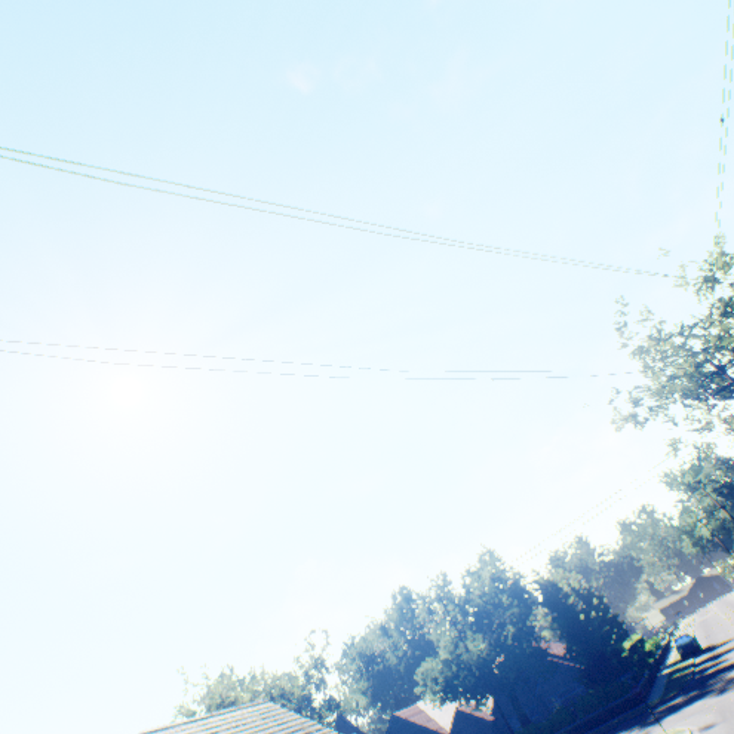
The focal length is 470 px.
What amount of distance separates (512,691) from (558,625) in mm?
6593

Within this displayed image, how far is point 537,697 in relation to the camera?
42639 millimetres

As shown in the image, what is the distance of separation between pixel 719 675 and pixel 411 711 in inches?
1325

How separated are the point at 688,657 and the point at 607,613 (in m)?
8.09

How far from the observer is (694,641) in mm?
41283

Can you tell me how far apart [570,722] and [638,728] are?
33.8 ft

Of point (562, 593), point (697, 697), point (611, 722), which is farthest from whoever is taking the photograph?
point (562, 593)

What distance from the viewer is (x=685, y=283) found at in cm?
3596

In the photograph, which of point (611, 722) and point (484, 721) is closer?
point (611, 722)

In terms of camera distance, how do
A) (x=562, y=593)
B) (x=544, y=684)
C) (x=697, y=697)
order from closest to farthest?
(x=697, y=697), (x=562, y=593), (x=544, y=684)

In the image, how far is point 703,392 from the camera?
37.4m

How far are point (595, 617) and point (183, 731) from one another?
41633 mm

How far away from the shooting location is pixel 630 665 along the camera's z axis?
3446 centimetres

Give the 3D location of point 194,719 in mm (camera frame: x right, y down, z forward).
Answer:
(-5887, 12097, 15343)

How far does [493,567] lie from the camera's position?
38.7m

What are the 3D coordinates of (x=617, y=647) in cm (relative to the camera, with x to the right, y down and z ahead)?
(1915, 2170, 3598)

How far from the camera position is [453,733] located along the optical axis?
144 ft

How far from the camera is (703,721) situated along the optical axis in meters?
19.5

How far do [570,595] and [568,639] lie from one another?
11.0 feet

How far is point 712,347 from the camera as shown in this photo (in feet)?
123

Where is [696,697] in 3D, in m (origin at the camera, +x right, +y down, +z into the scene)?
(17.24, 17.51, 24.65)

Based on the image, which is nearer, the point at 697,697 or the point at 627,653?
the point at 697,697
